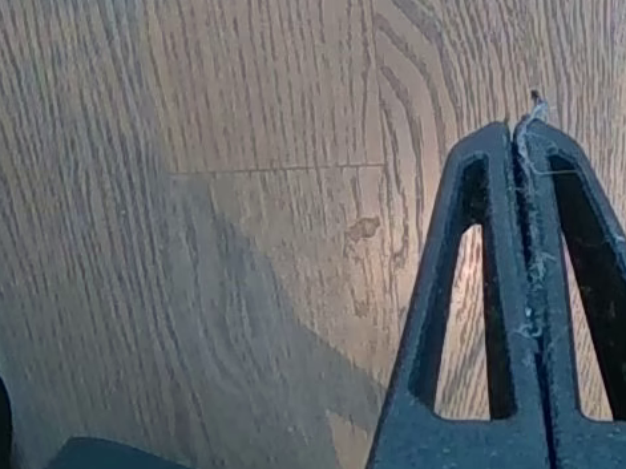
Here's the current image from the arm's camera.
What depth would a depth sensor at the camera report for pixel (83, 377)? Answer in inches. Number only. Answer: 23.1
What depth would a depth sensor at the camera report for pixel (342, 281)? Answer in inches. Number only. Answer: 20.5
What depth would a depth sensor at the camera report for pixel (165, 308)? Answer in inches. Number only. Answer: 21.7
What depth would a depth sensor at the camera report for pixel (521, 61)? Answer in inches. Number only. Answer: 17.3
